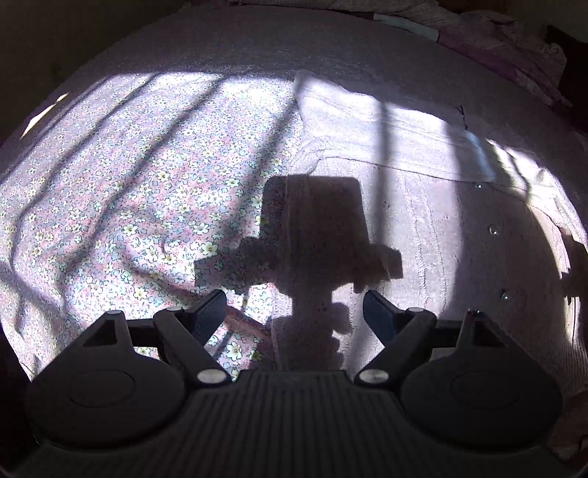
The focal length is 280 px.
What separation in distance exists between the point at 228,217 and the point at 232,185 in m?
0.033

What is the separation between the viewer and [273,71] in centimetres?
36.6

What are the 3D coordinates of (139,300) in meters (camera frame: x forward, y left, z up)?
(0.169, 0.110, -0.050)

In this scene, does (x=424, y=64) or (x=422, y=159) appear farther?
(x=424, y=64)

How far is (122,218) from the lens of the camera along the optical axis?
0.659 ft

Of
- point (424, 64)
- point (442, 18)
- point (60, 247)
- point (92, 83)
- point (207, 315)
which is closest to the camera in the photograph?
point (207, 315)

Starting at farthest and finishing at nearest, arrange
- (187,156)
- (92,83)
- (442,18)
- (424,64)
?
(442,18), (424,64), (92,83), (187,156)

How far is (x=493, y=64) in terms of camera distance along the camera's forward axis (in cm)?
79.1

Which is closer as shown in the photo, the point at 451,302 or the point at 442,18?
the point at 451,302

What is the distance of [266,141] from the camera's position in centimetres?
26.7

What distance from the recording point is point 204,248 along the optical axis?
20.3cm

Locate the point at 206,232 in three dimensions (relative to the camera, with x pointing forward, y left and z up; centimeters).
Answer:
(21.0, 6.9, -0.2)

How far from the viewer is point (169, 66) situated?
1.192 feet

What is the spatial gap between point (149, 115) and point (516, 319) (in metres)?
0.462

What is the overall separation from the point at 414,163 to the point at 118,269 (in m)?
0.302

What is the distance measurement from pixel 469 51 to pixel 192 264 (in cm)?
128.5

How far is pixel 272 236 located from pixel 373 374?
0.161 metres

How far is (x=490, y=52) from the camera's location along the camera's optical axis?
2.608 ft

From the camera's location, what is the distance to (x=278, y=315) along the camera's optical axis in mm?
182

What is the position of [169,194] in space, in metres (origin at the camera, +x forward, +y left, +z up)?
(0.226, 0.111, 0.032)

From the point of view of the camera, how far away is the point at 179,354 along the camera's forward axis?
6.8cm

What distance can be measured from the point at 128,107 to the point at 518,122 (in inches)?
31.19

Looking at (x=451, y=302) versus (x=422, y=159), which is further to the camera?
(x=422, y=159)
